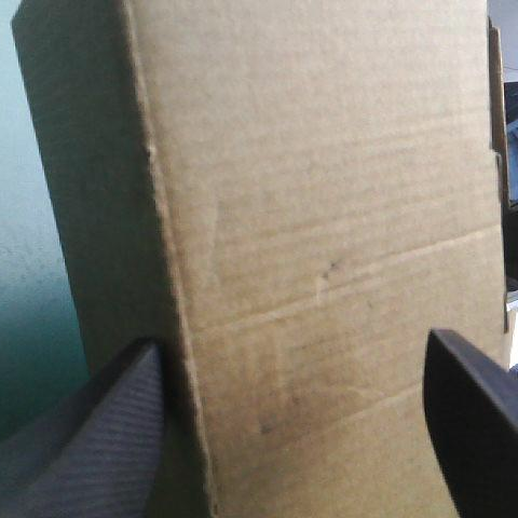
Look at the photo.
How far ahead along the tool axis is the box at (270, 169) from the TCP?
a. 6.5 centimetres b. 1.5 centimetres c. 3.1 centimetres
b
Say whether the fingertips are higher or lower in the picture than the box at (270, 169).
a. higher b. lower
b
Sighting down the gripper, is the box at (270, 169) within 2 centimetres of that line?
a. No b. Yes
a
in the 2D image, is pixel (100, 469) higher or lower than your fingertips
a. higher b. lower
b
